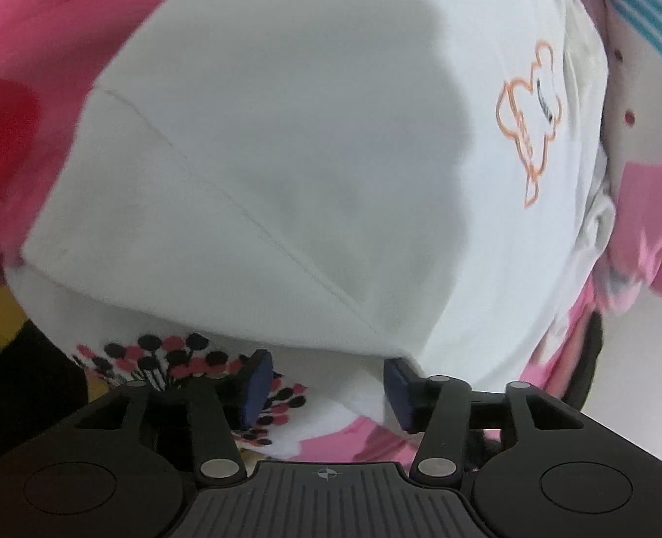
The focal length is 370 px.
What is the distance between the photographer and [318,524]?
0.049 metres

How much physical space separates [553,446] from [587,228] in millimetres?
477

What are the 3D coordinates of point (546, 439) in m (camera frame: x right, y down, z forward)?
(0.048, 0.037, 0.065)

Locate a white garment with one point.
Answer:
[302,149]

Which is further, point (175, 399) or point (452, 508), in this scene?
point (175, 399)

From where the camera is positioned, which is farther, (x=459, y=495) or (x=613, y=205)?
(x=613, y=205)

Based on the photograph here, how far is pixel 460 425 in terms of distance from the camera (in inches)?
2.97

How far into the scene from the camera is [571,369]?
0.488 m

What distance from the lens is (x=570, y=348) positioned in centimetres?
49.3

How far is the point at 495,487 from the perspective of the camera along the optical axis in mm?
53

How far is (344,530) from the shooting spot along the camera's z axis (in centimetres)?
4.7

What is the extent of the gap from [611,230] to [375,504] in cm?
55.1

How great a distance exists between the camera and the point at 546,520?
0.043m

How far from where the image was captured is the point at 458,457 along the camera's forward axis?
2.51 inches

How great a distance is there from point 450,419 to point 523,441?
0.063ft

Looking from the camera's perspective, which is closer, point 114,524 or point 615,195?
point 114,524

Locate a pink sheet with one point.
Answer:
(33,51)

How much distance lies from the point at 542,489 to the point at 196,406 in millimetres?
81

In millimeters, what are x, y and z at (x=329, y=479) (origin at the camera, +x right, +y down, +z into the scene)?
(0, 39, 60)
